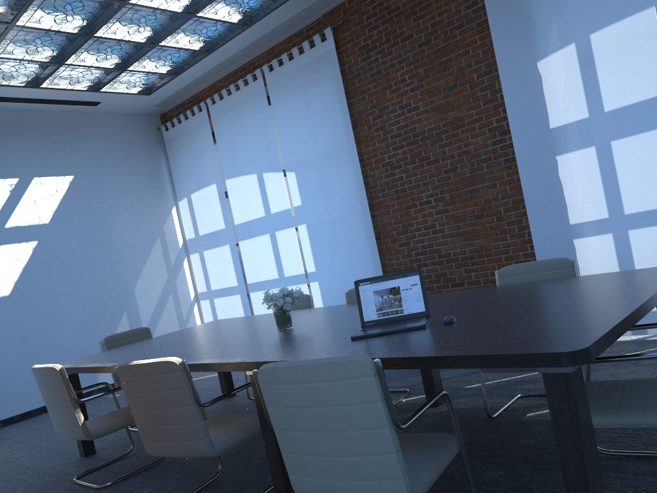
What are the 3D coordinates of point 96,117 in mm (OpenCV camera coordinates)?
(-3427, -2236, 8400)

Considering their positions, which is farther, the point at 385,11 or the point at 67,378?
the point at 385,11

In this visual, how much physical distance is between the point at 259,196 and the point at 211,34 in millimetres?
2136

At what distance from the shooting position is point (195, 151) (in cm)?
857

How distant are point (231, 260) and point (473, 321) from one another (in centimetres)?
610

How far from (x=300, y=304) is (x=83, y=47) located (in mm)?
3714

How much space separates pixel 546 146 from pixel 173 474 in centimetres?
411

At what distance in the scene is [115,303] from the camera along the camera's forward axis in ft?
27.0

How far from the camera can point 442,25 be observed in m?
5.66

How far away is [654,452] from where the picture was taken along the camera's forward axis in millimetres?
2704

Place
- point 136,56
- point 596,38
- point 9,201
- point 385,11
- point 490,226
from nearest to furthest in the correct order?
1. point 596,38
2. point 490,226
3. point 385,11
4. point 136,56
5. point 9,201

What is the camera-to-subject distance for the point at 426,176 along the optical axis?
6.06m

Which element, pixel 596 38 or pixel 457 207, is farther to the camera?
pixel 457 207

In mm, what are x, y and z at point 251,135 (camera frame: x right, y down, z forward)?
(-1045, -1812, 7685)

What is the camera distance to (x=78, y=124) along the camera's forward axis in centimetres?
819

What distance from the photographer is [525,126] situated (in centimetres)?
520

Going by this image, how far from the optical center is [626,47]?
4.55 m

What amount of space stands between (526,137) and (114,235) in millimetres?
5920

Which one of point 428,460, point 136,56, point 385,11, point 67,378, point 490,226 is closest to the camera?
point 428,460

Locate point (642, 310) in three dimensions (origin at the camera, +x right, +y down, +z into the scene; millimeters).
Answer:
(1266, 166, 2291)

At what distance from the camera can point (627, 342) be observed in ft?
15.8

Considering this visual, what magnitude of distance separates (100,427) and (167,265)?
5111 mm
